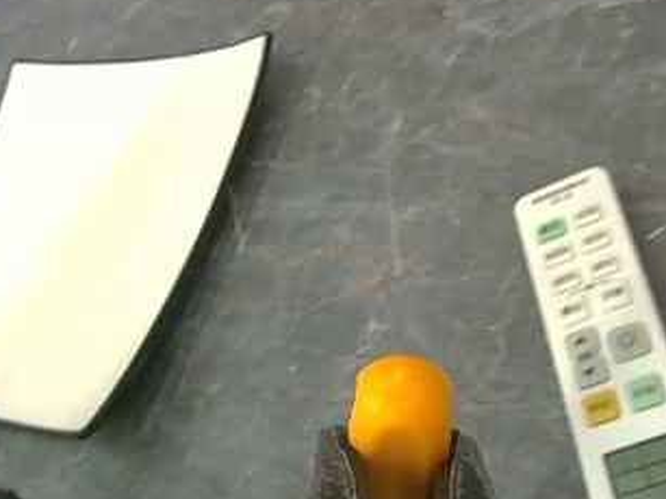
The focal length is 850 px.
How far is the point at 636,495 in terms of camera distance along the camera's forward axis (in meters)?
0.230

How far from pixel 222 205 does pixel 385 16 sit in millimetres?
123

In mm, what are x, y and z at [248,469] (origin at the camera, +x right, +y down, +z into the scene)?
(-33, 87, 332)

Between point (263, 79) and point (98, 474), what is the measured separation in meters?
0.215

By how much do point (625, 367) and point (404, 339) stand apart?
96 millimetres

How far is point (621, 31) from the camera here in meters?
0.348

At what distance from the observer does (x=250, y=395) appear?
1.153 feet

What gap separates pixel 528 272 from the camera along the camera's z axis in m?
0.311

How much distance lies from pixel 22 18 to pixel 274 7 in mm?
250

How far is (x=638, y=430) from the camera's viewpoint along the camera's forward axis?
9.39 inches

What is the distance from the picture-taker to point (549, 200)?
0.297m

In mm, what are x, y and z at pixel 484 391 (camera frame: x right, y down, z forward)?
(54, 50, 294)

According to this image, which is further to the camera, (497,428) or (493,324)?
(493,324)

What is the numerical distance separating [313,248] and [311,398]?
0.072 metres

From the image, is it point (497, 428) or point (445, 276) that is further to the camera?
point (445, 276)

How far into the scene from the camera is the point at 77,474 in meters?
0.382

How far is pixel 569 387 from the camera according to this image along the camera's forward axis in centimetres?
25.8

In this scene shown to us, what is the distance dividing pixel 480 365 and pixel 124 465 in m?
0.167

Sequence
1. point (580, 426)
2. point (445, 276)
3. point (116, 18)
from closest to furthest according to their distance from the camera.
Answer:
point (580, 426) < point (445, 276) < point (116, 18)

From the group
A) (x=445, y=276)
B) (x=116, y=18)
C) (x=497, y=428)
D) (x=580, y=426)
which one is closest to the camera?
(x=580, y=426)

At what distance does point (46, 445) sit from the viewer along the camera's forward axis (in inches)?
15.84

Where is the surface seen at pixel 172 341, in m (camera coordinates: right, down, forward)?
(-0.072, 0.043, 0.392)

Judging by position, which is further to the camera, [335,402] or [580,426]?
[335,402]
